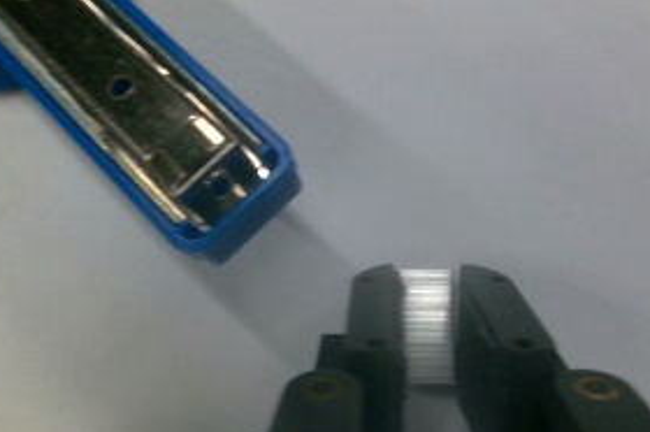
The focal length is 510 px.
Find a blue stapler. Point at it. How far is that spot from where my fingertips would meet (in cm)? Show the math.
Where the fingertips would meet: at (421, 314), depth ≈ 11.2 cm
Blue stapler: at (140, 126), depth ≈ 8.4 cm
Forward = object depth - fingertip depth = 8.4 - 11.2 = -2.8 cm
Right of the fingertips ≈ -4.9 cm
Down from the fingertips ≈ -3.3 cm
Total distance = √(forward² + right² + down²) = √((-2.8)² + (-4.9)² + (-3.3)²) = 6.5 cm
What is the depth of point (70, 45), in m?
0.090
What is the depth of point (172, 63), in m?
0.087
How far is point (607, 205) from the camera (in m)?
0.117
